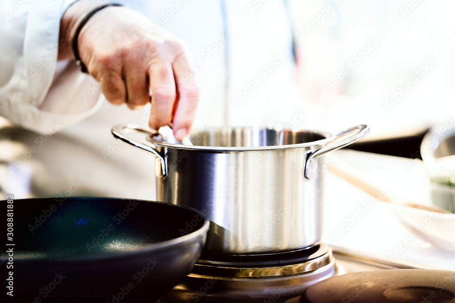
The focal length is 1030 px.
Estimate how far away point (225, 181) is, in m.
1.095
